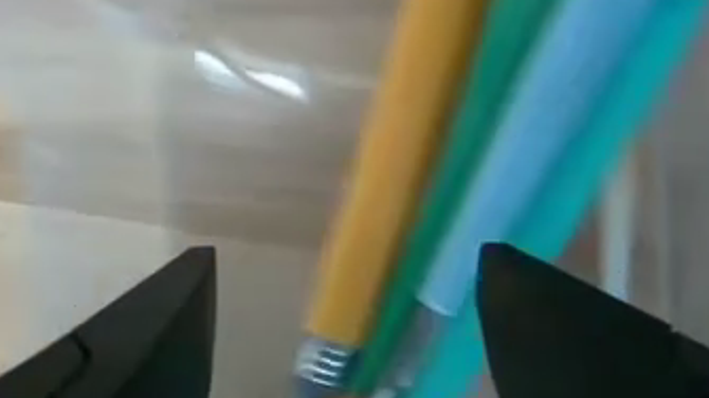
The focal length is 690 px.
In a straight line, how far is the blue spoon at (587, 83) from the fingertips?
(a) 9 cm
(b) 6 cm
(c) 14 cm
b
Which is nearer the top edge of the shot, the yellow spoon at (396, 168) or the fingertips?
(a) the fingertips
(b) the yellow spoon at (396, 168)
b
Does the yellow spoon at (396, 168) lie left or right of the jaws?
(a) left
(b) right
b
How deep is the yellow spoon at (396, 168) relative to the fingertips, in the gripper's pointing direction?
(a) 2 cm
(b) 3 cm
b
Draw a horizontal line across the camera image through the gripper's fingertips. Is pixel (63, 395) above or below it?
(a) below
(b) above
a
